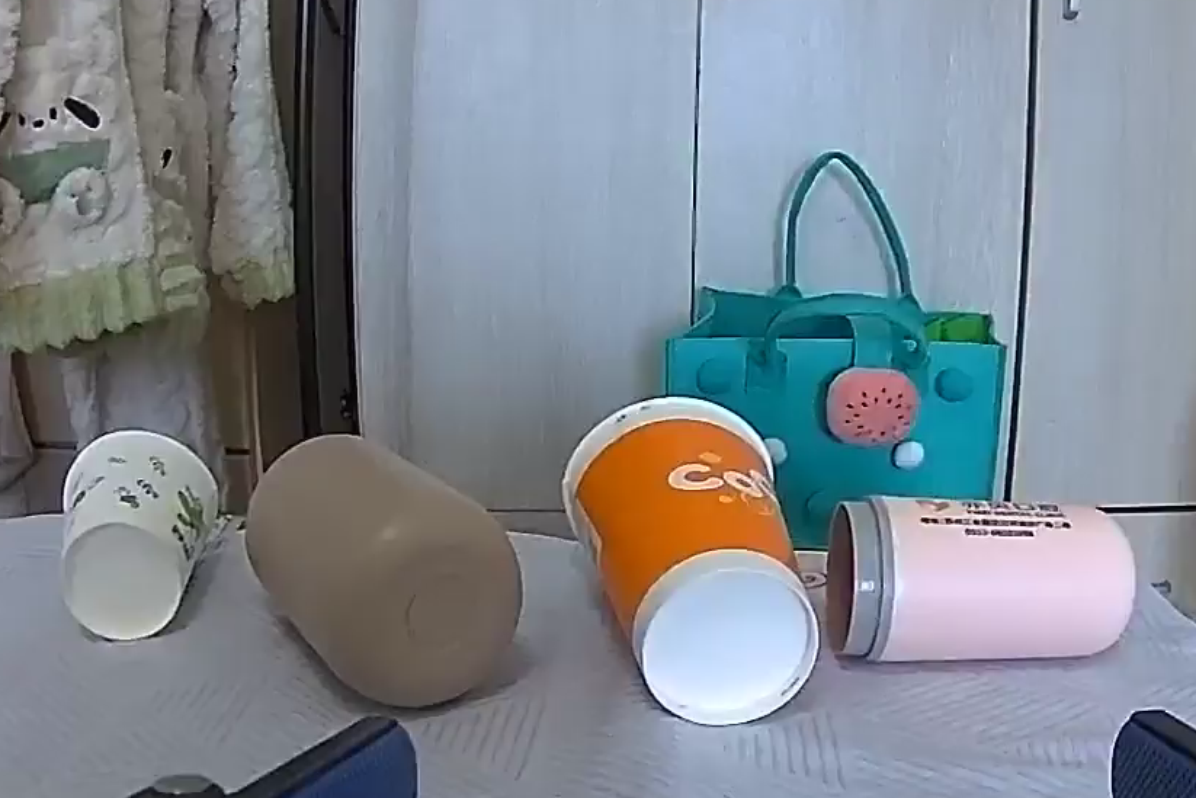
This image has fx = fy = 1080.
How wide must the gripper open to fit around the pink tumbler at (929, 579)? about 6 cm
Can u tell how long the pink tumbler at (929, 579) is about 12 cm
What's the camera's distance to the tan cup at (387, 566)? about 33 cm
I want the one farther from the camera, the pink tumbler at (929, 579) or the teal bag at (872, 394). the teal bag
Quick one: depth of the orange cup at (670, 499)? about 38 cm
